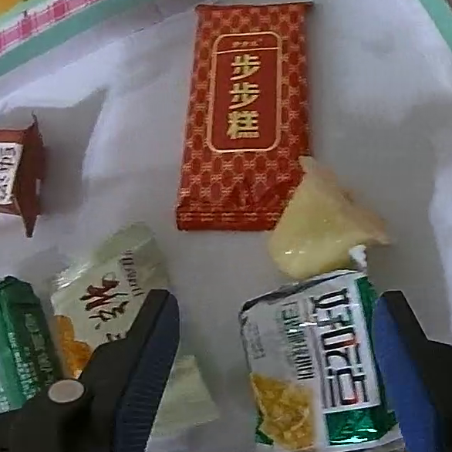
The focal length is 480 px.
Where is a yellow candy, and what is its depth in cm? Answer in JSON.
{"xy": [325, 223], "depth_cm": 16.6}
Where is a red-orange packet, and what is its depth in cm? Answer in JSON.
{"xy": [244, 119], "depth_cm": 21.1}
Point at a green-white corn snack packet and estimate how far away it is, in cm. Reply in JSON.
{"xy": [317, 373], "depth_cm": 15.5}
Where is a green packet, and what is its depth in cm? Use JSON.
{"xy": [5, 354], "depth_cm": 18.2}
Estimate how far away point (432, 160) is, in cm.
20.2
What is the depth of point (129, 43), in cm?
24.9
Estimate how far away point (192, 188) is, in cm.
20.7
